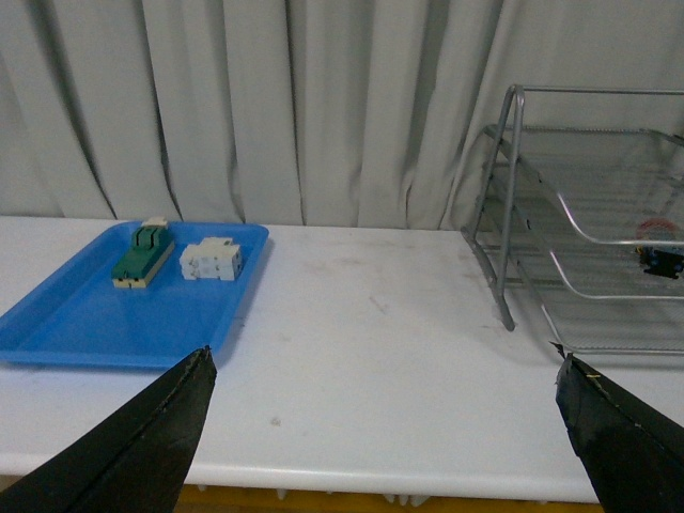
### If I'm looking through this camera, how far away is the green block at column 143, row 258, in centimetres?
60.6

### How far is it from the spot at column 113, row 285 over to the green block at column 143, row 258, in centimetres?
5.5

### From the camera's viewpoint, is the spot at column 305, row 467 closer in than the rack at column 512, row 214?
Yes

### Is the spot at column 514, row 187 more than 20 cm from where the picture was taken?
Yes

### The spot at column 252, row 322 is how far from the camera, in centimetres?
53.2

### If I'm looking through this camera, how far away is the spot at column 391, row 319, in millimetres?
541

